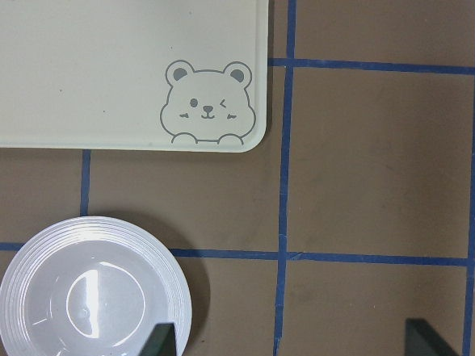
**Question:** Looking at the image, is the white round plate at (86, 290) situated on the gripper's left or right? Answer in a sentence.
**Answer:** With the gripper as reference, the white round plate sits to the left.

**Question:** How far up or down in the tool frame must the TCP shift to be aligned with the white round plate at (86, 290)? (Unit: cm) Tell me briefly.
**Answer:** Move the gripper 9.3 cm down.

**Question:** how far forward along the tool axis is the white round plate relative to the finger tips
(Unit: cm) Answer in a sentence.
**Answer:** The white round plate lies ahead of the gripper tips, along the gripper axis, by 28.9 cm.

